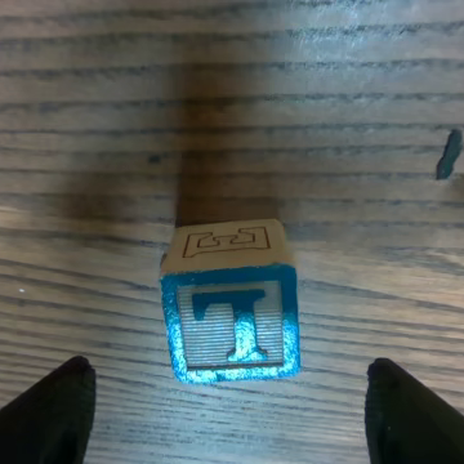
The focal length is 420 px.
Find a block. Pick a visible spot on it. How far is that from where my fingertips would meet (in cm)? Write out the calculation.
Where the fingertips would meet: at (221, 381), depth ≈ 9.5 cm
Block: at (227, 270), depth ≈ 9.0 cm
Forward = object depth - fingertip depth = 9.0 - 9.5 = -0.5 cm
Right of the fingertips ≈ 0.1 cm
Down from the fingertips ≈ -2.6 cm
Distance = √(forward² + right² + down²) = √((-0.5)² + 0.1² + (-2.6)²) = 2.6 cm
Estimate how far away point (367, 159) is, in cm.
11.3
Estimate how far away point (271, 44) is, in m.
0.104
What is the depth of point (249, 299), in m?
0.092
